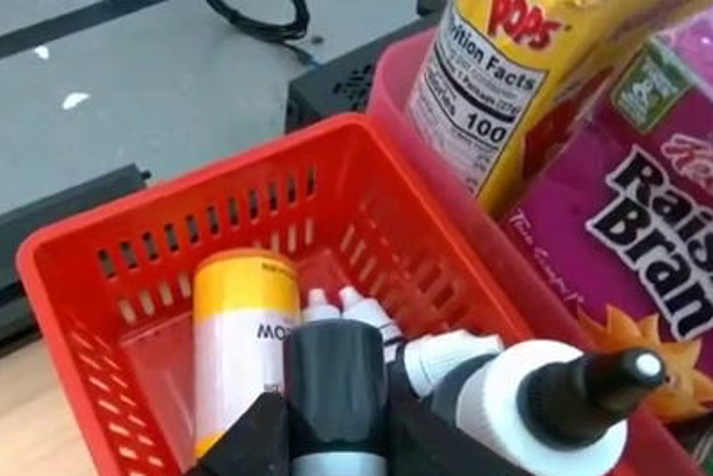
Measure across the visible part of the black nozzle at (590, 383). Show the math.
Physical span ~ 1.3 cm
Opposite edges: (583, 355), (604, 433)
Span in pixels = sqrt((604 - 583)**2 + (433 - 355)**2) = 81 px
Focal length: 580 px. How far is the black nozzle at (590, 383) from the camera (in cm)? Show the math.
Depth = focal length * physical span / span in pixels = 580 * 1.3 / 81 = 9.3 cm
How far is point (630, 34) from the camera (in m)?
0.12
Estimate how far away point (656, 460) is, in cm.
13.7
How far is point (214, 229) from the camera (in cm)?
18.3
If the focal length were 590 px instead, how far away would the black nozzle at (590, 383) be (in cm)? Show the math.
Depth = focal length * physical span / span in pixels = 590 * 1.3 / 81 = 9.5 cm
